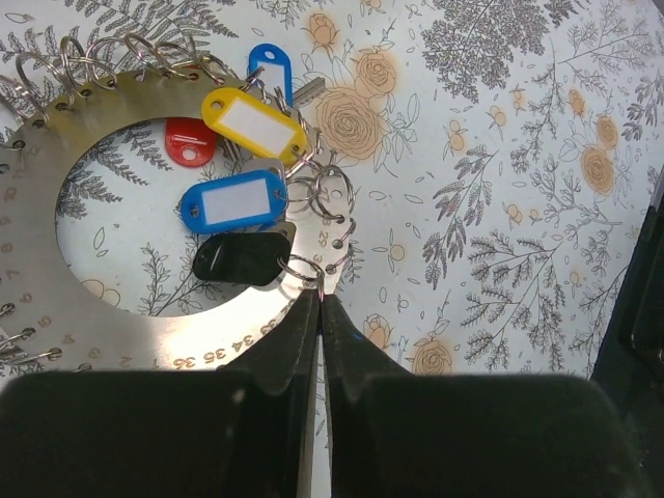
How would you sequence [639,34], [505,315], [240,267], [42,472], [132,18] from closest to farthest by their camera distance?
1. [42,472]
2. [240,267]
3. [132,18]
4. [505,315]
5. [639,34]

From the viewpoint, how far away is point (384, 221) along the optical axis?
0.23m

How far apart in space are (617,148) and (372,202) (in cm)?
24.9

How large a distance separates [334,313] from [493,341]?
16.3 centimetres

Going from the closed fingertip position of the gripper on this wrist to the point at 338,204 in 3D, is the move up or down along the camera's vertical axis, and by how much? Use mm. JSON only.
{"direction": "up", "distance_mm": 38}

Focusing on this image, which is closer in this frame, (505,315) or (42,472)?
(42,472)

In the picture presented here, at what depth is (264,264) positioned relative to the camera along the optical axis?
16.1cm

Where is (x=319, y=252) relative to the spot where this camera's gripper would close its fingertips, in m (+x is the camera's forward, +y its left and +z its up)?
(0.015, 0.001, 0.018)

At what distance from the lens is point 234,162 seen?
192 millimetres

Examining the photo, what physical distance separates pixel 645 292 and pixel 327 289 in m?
0.28

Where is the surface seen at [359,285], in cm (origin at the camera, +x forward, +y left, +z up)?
(21.2, -1.9, -1.7)

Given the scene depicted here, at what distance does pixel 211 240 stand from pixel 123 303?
44mm

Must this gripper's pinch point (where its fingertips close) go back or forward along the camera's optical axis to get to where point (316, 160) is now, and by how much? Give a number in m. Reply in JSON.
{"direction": "forward", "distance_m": 0.022}

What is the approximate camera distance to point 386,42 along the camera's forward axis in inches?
9.77

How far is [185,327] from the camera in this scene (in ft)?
0.52

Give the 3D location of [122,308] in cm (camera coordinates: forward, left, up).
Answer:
(16.6, 8.2, -2.3)

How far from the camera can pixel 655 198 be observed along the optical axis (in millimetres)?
343

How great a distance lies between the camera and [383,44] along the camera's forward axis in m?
0.25

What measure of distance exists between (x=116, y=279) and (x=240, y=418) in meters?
0.16

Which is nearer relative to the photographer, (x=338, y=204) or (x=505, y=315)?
(x=338, y=204)

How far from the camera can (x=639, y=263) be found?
12.43 inches

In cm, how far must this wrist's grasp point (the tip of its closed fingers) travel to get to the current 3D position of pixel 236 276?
3.8

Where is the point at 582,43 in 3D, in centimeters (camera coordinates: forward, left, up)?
(33.7, -21.7, 17.6)

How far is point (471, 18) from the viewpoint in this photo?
0.28 m

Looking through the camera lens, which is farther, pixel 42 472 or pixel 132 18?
pixel 132 18

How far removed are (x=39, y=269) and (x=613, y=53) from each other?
453 mm

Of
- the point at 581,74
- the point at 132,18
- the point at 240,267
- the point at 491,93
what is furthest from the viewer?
the point at 581,74
